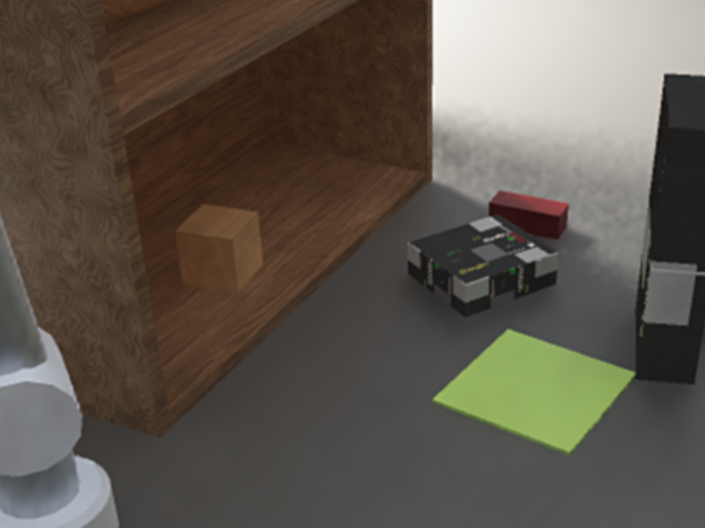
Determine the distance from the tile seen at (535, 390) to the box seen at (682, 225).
approximately 14.0 centimeters

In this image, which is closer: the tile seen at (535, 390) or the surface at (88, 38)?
the surface at (88, 38)

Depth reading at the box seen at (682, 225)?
approximately 64.2 centimeters

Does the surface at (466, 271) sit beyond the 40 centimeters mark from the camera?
yes

